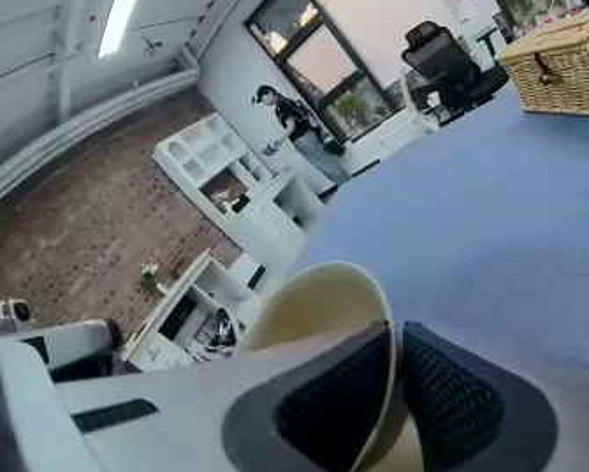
In this photo, of the spot at pixel (535, 300) and the spot at pixel (472, 328), the one closer to the camera is the spot at pixel (535, 300).
The direct distance between the spot at pixel (470, 30) and the thin wall at (341, 316) works out to 266 cm.
Of the spot at pixel (538, 164) and the thin wall at (341, 316), the one sitting further away is the spot at pixel (538, 164).
